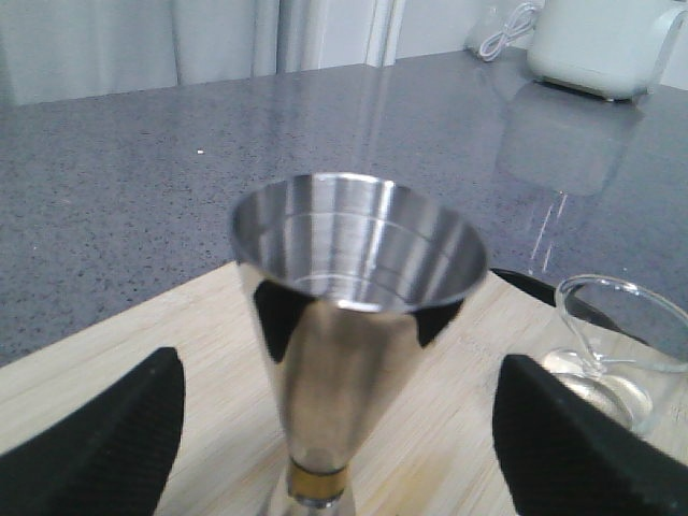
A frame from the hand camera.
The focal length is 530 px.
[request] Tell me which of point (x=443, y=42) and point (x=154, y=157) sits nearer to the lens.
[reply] Point (x=154, y=157), it seems.
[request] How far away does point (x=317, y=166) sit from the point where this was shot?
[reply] Looks like 0.467 m.
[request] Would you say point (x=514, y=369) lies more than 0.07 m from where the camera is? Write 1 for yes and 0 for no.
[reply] 1
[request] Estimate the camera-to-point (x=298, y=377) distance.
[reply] Estimated at 0.090 m.
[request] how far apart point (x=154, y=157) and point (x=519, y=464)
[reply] Straight line: 0.393 m.
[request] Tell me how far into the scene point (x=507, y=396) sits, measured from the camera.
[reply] Roughly 0.109 m.
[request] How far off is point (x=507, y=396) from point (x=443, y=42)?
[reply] 1.007 m
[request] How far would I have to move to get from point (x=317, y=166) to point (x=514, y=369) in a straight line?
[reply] It comes to 0.375 m.
